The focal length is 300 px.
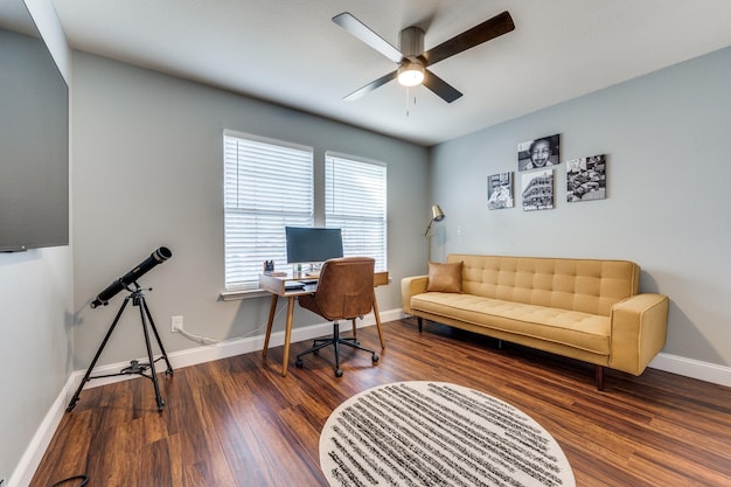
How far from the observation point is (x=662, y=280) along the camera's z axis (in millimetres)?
2472

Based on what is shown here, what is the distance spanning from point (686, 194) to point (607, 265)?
757 millimetres

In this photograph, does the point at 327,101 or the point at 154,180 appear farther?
the point at 327,101

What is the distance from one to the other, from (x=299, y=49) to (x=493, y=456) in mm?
2771

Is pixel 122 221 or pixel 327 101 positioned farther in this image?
pixel 327 101

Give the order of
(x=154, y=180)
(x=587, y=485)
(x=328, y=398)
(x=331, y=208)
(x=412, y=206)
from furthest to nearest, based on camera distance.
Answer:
(x=412, y=206), (x=331, y=208), (x=154, y=180), (x=328, y=398), (x=587, y=485)

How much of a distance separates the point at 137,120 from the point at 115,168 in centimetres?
42

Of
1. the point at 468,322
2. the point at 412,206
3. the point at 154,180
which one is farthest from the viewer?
the point at 412,206

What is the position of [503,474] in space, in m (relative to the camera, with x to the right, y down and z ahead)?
(0.63, 1.05, 1.36)

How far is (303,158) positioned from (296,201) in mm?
475

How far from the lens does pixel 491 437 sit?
5.29ft

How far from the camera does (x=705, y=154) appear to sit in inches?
89.7

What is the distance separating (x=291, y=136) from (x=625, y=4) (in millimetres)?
2685

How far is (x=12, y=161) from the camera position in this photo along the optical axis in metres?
1.04

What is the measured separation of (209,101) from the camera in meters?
2.66

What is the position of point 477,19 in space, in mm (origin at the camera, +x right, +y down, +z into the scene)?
(695, -1400, 1861)

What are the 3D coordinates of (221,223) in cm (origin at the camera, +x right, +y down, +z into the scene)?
(-132, -18, 271)

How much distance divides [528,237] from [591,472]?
2.38m

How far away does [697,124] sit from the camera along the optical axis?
231cm

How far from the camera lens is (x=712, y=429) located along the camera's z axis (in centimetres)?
168

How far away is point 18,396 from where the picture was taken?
127 centimetres

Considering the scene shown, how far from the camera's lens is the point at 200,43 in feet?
6.82

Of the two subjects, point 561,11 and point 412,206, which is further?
point 412,206
